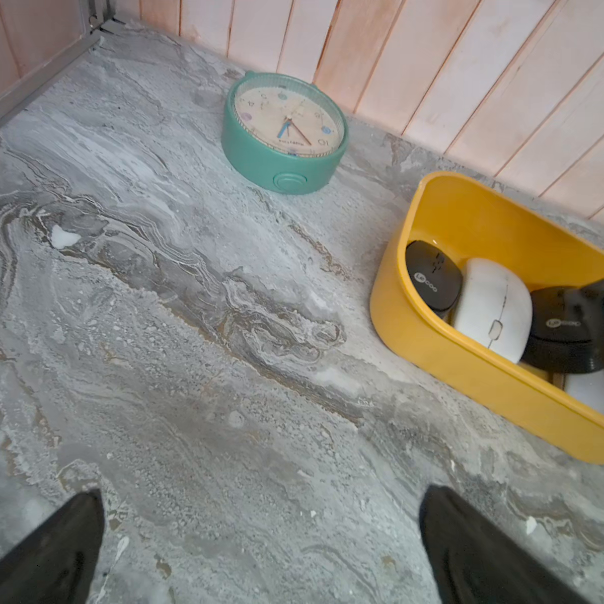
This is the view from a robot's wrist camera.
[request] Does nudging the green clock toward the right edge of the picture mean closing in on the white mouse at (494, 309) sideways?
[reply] yes
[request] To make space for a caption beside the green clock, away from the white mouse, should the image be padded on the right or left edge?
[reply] left
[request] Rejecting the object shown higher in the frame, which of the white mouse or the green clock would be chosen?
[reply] the white mouse
